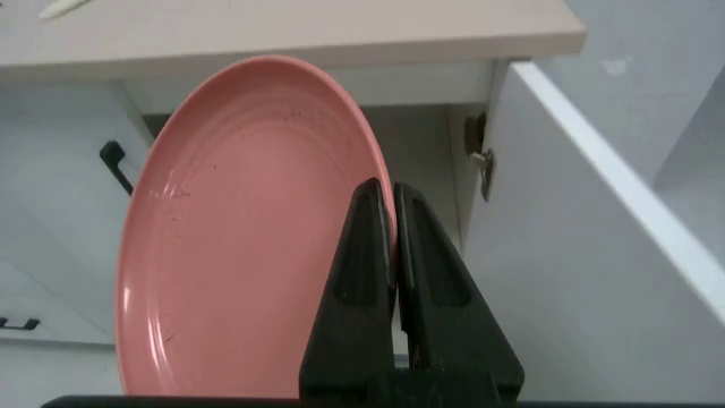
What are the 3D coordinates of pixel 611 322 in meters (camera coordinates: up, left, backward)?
(-0.069, -0.143, -0.208)

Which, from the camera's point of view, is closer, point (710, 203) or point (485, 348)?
point (485, 348)

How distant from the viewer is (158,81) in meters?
0.36

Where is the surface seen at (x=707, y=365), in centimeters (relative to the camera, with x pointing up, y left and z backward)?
(-6.9, -14.5, -15.3)

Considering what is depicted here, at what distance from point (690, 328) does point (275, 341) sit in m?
0.18

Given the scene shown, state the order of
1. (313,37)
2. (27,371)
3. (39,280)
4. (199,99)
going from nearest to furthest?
(199,99), (313,37), (39,280), (27,371)

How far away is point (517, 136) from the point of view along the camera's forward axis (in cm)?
30.8

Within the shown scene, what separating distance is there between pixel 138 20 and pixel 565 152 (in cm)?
46.0

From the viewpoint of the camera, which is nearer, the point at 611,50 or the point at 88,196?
the point at 88,196

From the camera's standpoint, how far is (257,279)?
169 millimetres

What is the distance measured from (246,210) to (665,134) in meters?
1.16

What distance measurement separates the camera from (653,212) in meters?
0.18

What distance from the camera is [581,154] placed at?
0.730 feet

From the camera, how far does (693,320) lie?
0.16 metres

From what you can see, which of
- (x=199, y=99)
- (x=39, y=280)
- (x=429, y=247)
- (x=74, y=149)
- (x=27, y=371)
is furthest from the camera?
(x=27, y=371)

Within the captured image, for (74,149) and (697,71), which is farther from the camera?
(697,71)

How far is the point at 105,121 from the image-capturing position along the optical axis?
0.40 metres

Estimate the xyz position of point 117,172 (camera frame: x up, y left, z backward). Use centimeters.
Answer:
(3.1, 27.7, -42.9)

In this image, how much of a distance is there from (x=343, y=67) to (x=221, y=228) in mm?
200

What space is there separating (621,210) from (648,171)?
1059mm

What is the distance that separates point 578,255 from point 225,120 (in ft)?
0.73

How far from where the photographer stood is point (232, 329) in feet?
0.56

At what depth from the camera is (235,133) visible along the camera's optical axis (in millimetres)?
184
